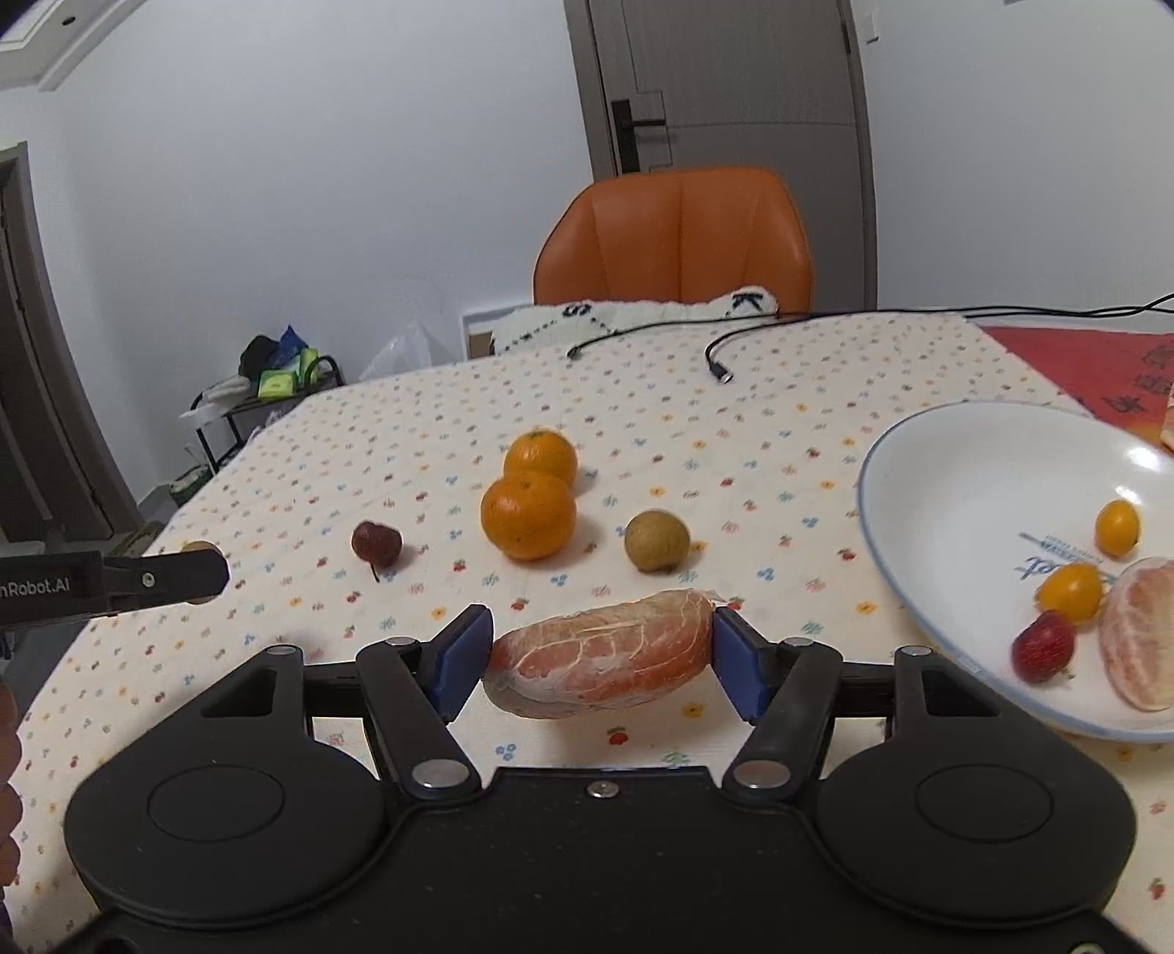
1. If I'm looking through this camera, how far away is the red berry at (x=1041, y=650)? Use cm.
13.1 cm.
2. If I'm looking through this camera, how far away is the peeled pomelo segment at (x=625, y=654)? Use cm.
12.1 cm.
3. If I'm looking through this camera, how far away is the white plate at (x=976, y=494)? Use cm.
22.1 cm.
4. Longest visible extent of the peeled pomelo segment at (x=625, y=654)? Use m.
0.056 m.
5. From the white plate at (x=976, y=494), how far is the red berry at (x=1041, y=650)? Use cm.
10.9 cm.
